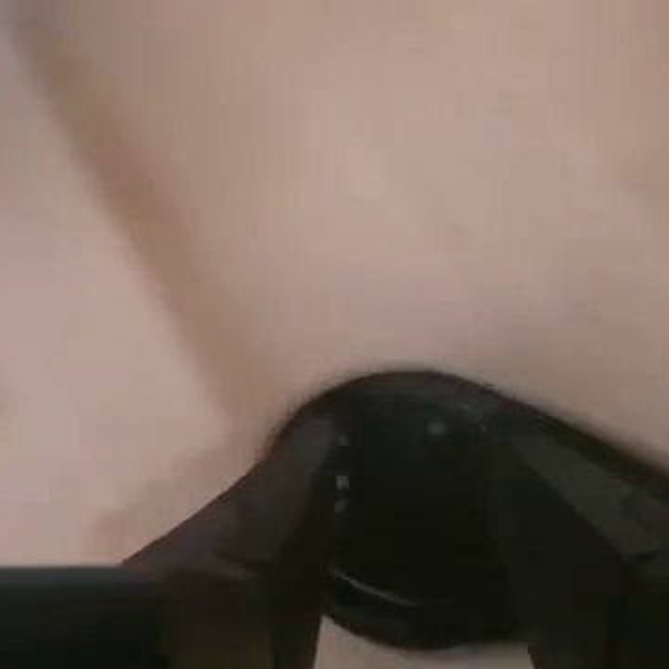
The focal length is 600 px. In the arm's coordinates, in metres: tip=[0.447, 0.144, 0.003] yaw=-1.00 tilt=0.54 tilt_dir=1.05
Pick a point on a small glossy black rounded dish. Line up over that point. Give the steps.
Small glossy black rounded dish: pixel (411, 502)
Going straight down, the gripper lands at: (419, 438)
Gap right in the picture ≈ -0.002 m
Gap up in the picture ≈ -0.012 m
Picture right, in the arm's axes = (cos(yaw), sin(yaw)) = (cos(-1.00), sin(-1.00)) = (0.540, -0.841)
Picture up, in the arm's axes = (-sin(yaw), cos(yaw)) = (0.841, 0.540)
Move = gap right × picture right + gap up × picture up = -0.002 × (0.540, -0.841) + (-0.012) × (0.841, 0.540) = (-0.011, -0.005) m
Goal = tip + move = (0.447, 0.144) + (-0.011, -0.005) = (0.436, 0.139) m
Length of the move = √((-0.011)² + (-0.005)²) = 0.012 m
Lined up to begin with (within 0.02 m)? 0.012 < 0.02, so yes
